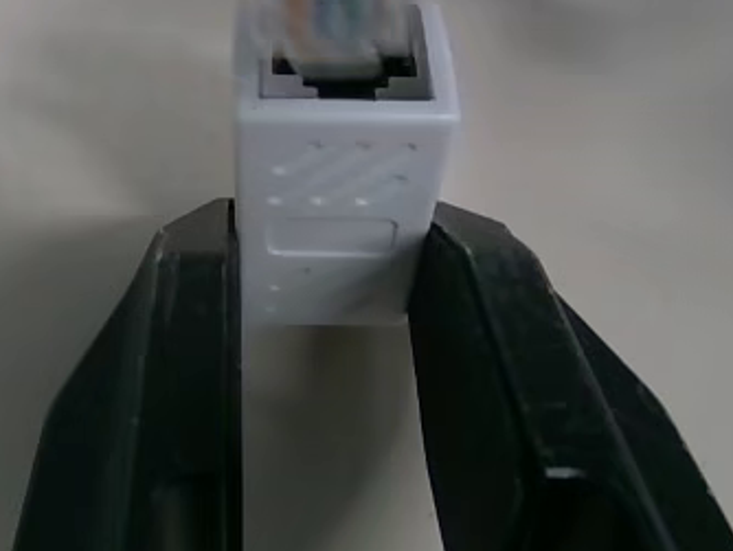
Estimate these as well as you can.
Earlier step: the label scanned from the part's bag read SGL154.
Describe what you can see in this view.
Two black gripper fingers reach in from the bottom and hold a white plastic block with a socket opening at its top end. A blurry, clear piece with coloured strands is at the opening. The background is a plain, pale surface with soft shadows.
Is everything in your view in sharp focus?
No, the image is soft overall, and the item at the top centre is especially blurry.
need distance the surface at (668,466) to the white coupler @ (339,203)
Best guess: 1.4 inches.
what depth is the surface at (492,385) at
About 2.7 inches from the camera.
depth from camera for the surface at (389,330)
Close to 3.9 inches.
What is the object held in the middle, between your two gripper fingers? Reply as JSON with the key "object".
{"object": "white plastic network coupler"}
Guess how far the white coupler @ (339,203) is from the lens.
3.2 inches from the camera.
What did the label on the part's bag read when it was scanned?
The label on the part's bag read SGL154.
